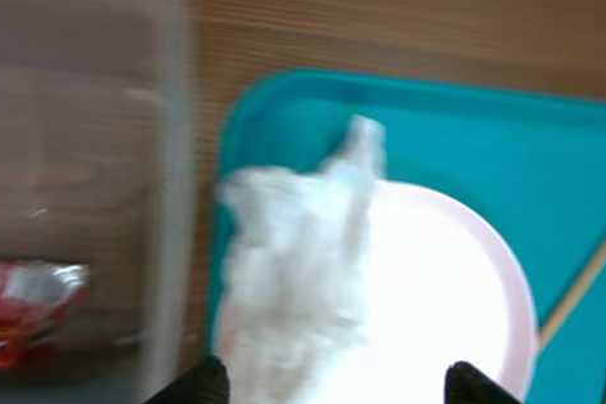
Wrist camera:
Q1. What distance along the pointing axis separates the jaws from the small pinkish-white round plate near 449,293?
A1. Roughly 14.8 cm.

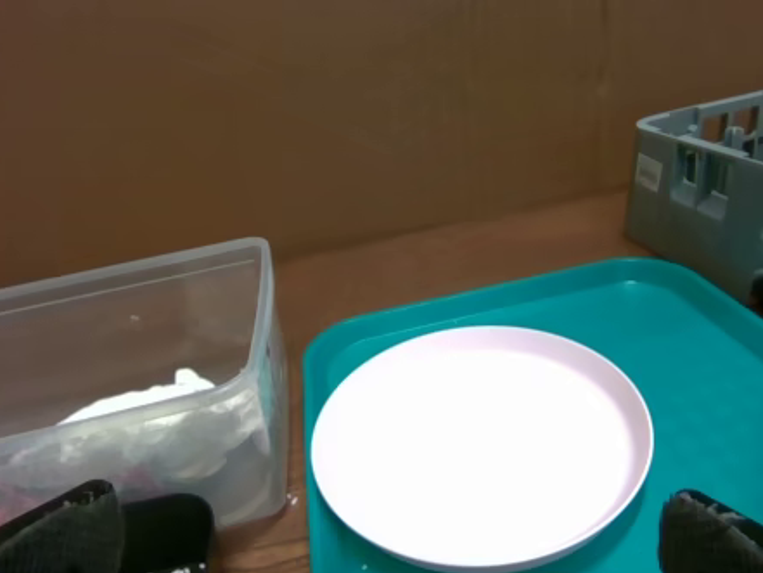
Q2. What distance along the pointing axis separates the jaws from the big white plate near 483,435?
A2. Roughly 19.6 cm.

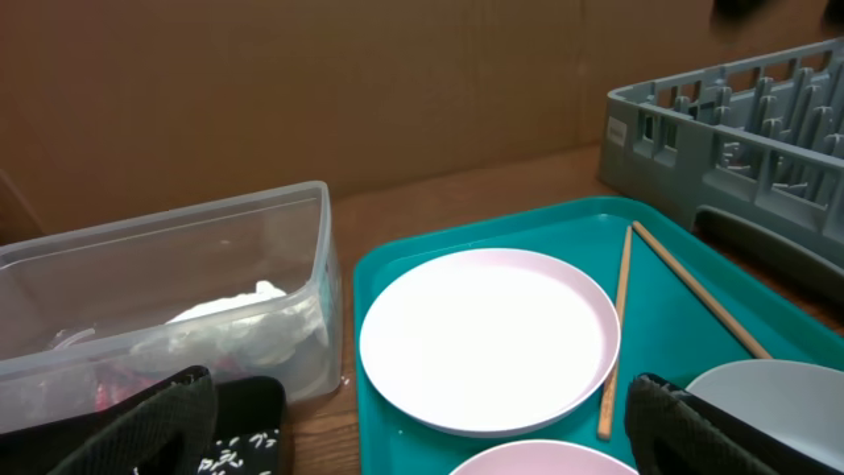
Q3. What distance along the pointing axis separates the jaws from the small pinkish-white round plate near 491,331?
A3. Roughly 19.6 cm.

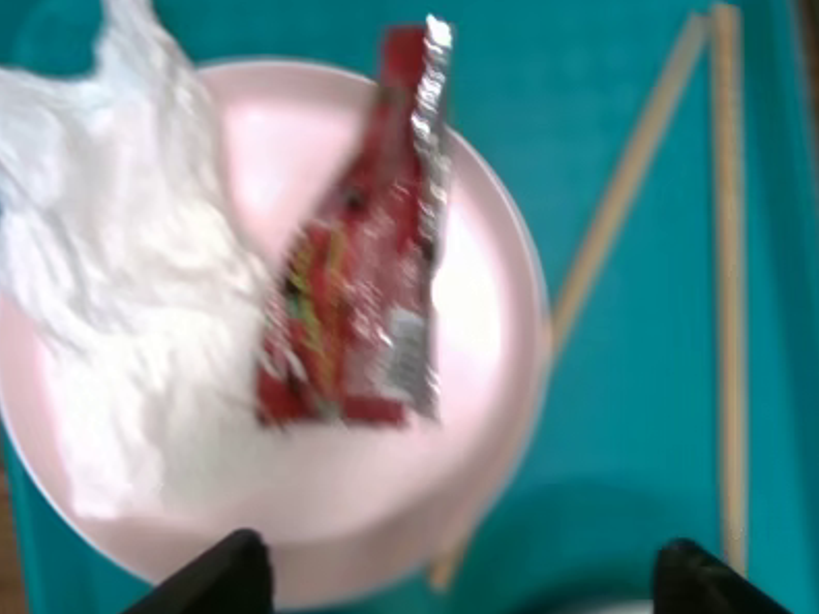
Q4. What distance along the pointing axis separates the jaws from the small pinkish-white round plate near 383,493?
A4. Roughly 12.7 cm.

